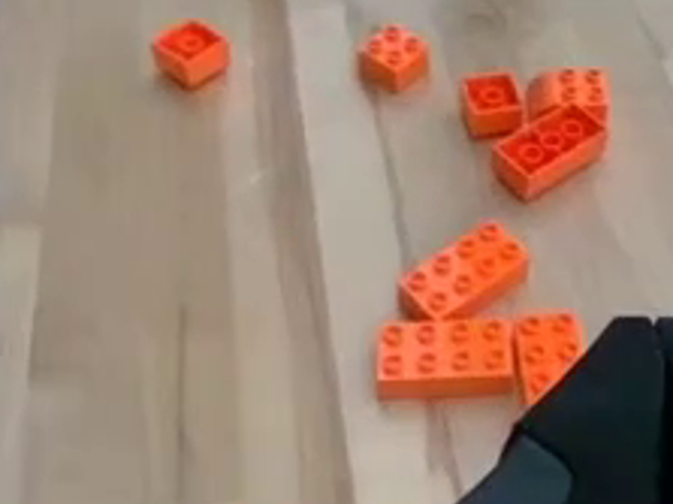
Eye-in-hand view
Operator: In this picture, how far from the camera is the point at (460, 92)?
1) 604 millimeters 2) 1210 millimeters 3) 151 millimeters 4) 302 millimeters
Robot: 1
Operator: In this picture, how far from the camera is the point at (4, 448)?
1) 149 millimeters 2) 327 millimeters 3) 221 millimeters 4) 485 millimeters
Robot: 4
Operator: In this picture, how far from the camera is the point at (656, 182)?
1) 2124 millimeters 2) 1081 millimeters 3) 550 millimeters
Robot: 3
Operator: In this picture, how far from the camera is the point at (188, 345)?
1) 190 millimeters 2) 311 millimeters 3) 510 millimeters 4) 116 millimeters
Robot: 3
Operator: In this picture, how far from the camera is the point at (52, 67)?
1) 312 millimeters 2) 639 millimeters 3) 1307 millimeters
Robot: 2
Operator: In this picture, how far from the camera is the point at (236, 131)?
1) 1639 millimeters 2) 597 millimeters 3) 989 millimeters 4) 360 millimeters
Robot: 2
